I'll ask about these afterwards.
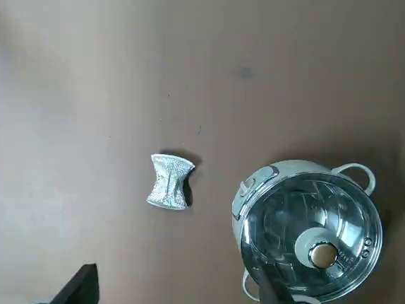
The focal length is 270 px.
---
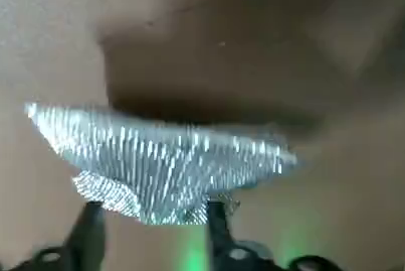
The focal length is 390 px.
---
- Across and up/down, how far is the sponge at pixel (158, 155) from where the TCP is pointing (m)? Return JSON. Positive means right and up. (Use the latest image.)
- {"right_m": 0.003, "up_m": 0.037}
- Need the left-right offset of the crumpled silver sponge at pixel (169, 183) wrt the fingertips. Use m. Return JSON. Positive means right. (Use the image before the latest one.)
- {"right_m": -0.050}
